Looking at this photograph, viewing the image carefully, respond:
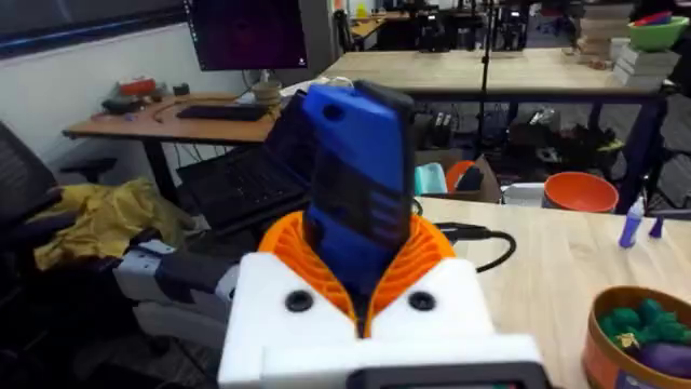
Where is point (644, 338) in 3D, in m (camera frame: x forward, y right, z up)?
(0.465, 0.347, -0.178)

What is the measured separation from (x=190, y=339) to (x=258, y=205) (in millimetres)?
401

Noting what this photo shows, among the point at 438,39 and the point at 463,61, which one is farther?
the point at 438,39

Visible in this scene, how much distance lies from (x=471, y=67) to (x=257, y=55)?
1.29 metres

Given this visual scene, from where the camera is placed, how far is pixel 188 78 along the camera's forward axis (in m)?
2.36

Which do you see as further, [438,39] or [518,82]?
[438,39]

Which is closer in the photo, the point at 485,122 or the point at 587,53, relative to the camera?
the point at 587,53

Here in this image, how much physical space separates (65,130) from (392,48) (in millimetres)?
2718

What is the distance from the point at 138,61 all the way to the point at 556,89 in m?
2.21

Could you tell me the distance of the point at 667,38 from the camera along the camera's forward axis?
191.5 cm

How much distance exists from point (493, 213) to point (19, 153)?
5.082ft

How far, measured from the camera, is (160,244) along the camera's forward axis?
0.47 metres

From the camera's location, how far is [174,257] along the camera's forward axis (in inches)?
17.67

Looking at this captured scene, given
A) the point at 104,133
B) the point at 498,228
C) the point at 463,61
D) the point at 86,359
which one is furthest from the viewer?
the point at 463,61

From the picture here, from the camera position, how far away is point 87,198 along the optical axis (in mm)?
1398

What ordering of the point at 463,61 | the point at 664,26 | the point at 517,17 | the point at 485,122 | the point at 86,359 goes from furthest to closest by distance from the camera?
the point at 485,122, the point at 517,17, the point at 463,61, the point at 664,26, the point at 86,359

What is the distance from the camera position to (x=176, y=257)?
44.8 centimetres

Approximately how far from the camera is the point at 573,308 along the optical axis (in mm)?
612

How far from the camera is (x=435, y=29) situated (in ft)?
8.94

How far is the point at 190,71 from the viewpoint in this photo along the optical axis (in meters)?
2.37

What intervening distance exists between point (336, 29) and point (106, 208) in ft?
7.04

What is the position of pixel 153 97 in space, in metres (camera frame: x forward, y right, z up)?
(1.948, -0.970, 0.448)

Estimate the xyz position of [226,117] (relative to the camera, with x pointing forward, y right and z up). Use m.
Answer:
(1.664, -0.523, 0.301)
